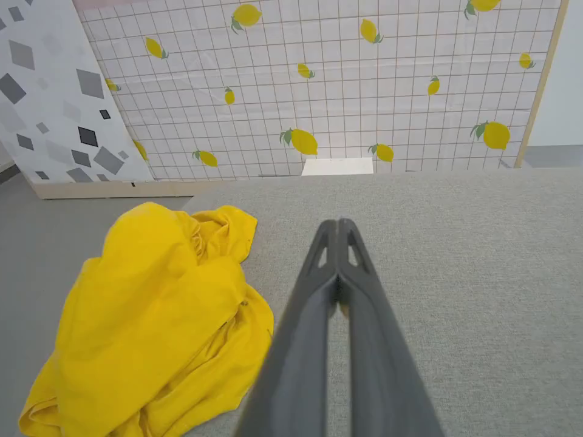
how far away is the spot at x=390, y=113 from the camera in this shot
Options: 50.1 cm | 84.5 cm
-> 84.5 cm
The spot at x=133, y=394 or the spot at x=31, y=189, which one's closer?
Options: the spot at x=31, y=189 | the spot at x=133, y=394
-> the spot at x=133, y=394
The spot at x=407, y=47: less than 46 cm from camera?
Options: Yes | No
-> No
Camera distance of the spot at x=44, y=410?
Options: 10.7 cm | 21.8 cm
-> 21.8 cm
